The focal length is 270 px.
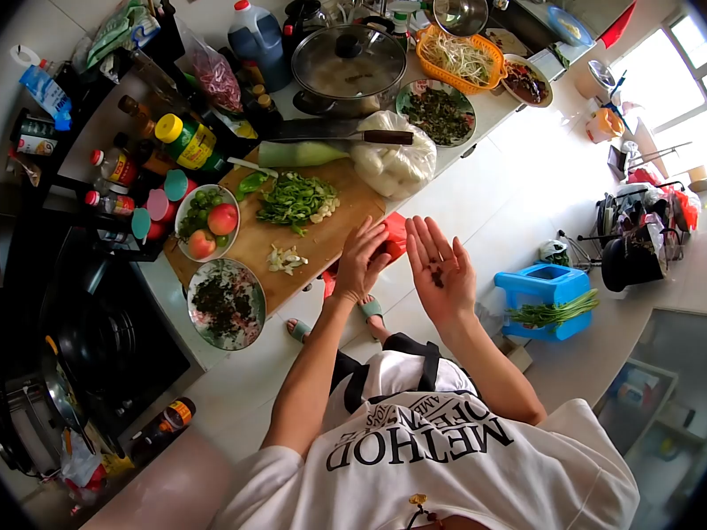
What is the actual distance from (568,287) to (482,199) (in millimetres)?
754

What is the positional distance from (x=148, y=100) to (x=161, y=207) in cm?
26.9

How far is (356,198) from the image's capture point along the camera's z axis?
57.2 cm

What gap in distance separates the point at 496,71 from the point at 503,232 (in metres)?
1.11

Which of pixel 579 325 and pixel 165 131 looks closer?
pixel 165 131

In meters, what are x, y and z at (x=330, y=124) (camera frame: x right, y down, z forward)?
(-0.054, -0.327, 0.570)

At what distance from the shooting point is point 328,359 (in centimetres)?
42.0

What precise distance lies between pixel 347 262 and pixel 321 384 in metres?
0.22

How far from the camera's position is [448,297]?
0.34 meters

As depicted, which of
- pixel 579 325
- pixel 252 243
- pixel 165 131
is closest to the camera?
pixel 165 131

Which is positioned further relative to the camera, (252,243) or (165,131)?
(252,243)

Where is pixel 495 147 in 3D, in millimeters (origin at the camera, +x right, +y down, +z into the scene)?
(946, -775, 1506)

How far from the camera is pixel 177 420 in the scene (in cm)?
122.7

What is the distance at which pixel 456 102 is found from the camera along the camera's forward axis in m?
0.57

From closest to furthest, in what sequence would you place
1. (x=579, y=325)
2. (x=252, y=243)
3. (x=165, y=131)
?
(x=165, y=131) → (x=252, y=243) → (x=579, y=325)

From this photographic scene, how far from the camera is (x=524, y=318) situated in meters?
1.03

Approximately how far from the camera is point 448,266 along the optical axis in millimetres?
373

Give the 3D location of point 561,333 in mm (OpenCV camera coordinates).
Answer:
(956, 324, 951)

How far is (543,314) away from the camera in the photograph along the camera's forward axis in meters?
0.94

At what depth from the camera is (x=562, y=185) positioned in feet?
4.77

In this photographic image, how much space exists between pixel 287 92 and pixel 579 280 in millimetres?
1408

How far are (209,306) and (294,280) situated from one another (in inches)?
8.19
